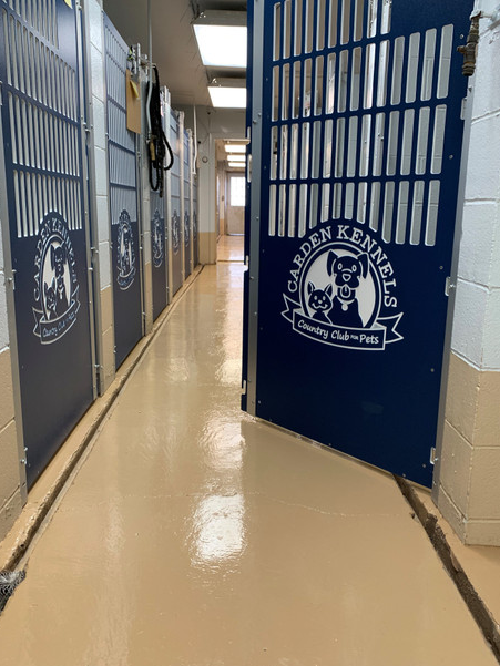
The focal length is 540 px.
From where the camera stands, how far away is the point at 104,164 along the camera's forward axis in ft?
10.5

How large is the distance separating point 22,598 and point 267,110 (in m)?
2.18

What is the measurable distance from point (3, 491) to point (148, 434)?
923mm

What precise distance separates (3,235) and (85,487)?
40.5 inches

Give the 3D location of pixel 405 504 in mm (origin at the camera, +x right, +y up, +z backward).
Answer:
(602, -666, -2089)

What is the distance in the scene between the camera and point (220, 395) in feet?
10.7

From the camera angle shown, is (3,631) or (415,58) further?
(415,58)

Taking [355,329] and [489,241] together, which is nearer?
[489,241]

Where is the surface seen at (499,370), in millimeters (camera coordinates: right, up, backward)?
(792, -120, -1703)

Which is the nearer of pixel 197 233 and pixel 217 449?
pixel 217 449

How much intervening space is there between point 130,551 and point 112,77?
116 inches

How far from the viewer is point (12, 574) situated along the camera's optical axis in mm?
1633

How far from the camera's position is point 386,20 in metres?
2.04

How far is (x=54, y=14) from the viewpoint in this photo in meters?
2.40

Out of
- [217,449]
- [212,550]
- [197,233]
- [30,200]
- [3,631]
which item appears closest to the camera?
[3,631]

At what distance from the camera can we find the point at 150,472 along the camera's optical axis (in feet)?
7.61

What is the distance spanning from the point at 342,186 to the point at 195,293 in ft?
15.8

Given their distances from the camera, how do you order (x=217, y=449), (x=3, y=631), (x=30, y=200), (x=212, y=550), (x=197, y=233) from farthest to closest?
(x=197, y=233) → (x=217, y=449) → (x=30, y=200) → (x=212, y=550) → (x=3, y=631)

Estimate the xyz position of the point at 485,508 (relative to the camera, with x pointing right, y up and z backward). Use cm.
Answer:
(79, -58, -180)

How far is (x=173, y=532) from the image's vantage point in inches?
74.6

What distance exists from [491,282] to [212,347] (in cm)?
288

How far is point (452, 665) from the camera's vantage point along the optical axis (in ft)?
4.45

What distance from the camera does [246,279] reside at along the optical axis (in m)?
2.78
